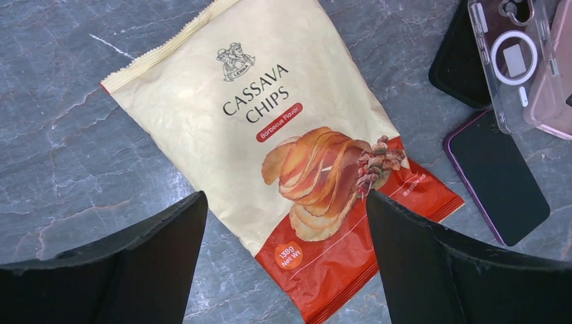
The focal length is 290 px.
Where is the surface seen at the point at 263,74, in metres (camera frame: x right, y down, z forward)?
(-0.023, -0.075, 0.247)

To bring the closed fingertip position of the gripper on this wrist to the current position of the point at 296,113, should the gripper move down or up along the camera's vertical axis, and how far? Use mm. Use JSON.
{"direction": "up", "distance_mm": 63}

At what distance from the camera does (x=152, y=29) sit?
26.1cm

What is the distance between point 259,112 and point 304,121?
41 millimetres

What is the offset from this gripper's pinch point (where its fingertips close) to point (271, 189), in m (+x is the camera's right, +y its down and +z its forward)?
(-0.016, 0.005, 0.115)

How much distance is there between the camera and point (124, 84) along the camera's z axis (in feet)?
0.783

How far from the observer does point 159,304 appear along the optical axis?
9.4 centimetres

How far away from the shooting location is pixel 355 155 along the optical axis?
0.272 meters

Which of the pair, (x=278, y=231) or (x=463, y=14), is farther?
(x=463, y=14)

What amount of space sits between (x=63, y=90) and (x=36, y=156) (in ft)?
0.202

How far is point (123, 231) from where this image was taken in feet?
0.305

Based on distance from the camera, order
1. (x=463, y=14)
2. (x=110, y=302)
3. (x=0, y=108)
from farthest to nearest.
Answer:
(x=463, y=14)
(x=0, y=108)
(x=110, y=302)

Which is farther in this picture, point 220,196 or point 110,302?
point 220,196

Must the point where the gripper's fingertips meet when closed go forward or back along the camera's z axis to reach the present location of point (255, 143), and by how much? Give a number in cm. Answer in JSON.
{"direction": "forward", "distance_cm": 10.2}

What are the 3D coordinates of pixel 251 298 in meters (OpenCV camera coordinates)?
(-0.039, 0.133, 0.284)

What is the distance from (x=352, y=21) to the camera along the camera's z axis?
29.0cm

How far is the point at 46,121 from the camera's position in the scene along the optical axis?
9.86 inches

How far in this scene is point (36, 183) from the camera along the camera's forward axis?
0.251 meters

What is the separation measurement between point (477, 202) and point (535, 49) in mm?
174

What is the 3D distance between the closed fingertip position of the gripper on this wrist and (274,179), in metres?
0.113

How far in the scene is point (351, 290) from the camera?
28.0 centimetres

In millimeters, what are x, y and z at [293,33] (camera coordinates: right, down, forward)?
(3, -111, 250)

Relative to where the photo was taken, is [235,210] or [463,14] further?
[463,14]

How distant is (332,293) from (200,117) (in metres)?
0.202

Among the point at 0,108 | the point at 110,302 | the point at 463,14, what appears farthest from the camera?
the point at 463,14

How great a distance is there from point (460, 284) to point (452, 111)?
0.289 m

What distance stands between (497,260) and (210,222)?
0.806 ft
